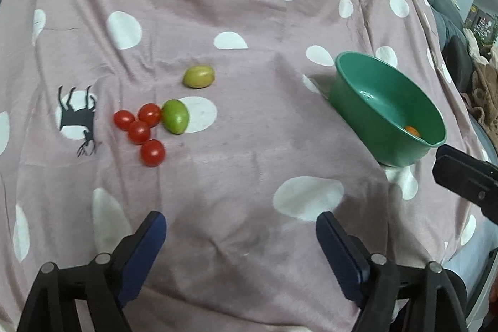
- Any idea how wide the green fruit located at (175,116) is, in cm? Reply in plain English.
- A grasp on the green fruit located at (175,116) requires a jaw opening of about 3.4 cm.
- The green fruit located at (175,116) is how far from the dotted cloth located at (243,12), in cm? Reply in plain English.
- The estimated distance from the green fruit located at (175,116) to the dotted cloth located at (243,12) is 26.4 cm.
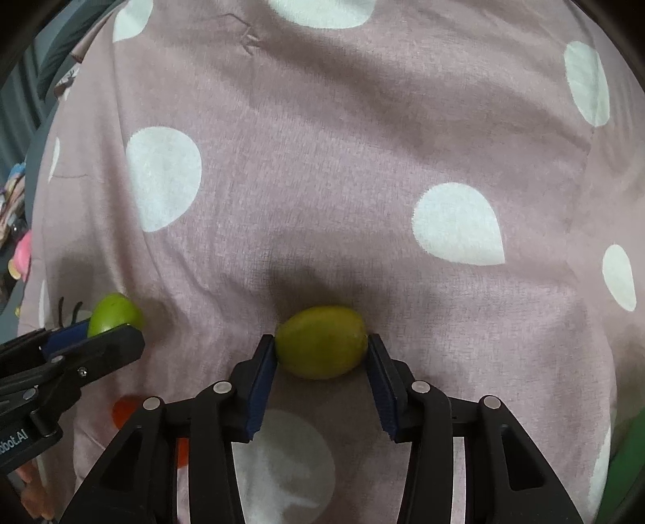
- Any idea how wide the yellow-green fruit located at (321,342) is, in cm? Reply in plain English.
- A grasp on the yellow-green fruit located at (321,342) requires a jaw opening of about 4.2 cm.
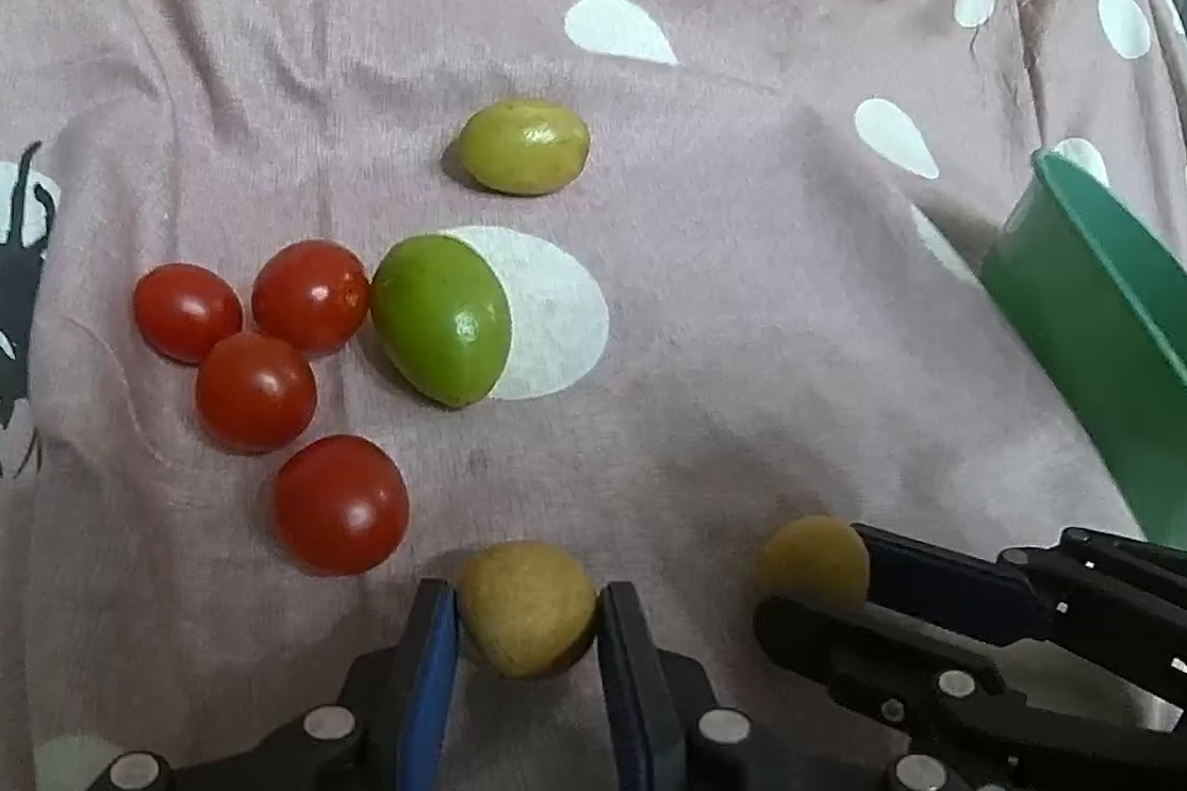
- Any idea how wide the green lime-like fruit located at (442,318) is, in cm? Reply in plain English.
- A grasp on the green lime-like fruit located at (442,318) requires a jaw opening of about 3.2 cm.
